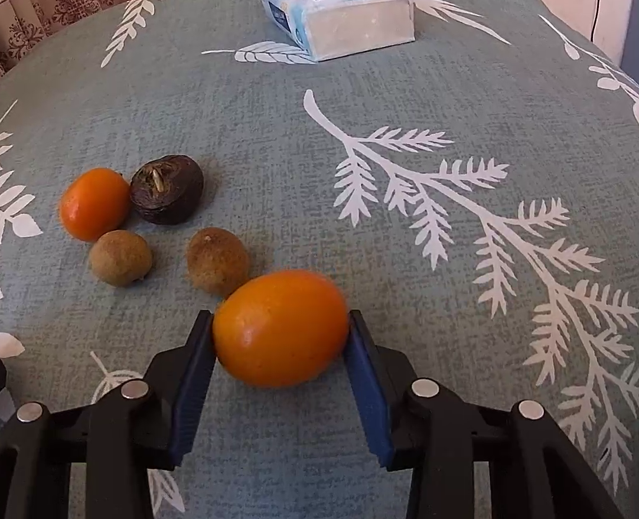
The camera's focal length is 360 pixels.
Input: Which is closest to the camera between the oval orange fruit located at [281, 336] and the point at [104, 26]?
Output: oval orange fruit located at [281, 336]
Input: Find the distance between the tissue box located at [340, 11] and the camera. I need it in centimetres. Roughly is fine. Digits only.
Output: 21
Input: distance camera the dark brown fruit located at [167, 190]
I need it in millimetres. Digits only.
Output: 158
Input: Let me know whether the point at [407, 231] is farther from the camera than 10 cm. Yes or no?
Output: yes
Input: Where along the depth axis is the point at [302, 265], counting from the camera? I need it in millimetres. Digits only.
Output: 152
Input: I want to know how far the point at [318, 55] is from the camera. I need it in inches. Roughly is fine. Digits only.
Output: 9
